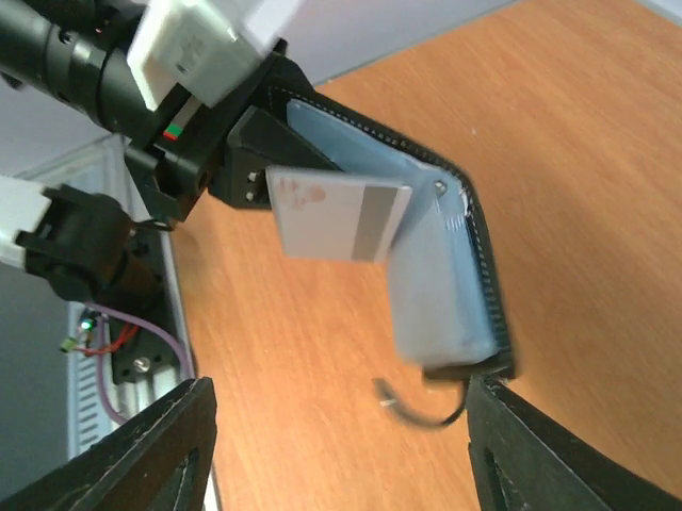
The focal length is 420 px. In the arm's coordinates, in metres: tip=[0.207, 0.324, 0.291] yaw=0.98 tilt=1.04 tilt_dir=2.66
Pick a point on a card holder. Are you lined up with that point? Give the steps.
Card holder: pixel (439, 303)
Spot straight below the gripper: (403, 488)
Error right in the image ≈ 0.029 m
Error up in the image ≈ 0.047 m
Image right, in the arm's axes = (cos(yaw), sin(yaw)) = (cos(0.98), sin(0.98)) = (0.557, 0.830)
Image up, in the arm's axes = (-sin(yaw), cos(yaw)) = (-0.830, 0.557)
Move = error right * image right + error up * image up = 0.029 * (0.557, 0.830) + 0.047 * (-0.830, 0.557) = (-0.023, 0.050) m
New position = tip + move = (0.207, 0.324) + (-0.023, 0.050) = (0.184, 0.374) m
Distance to move = sqrt((-0.023)^2 + 0.050^2) = 0.055 m
Lined up (within 0.02 m)? 0.055 >= 0.02, so no
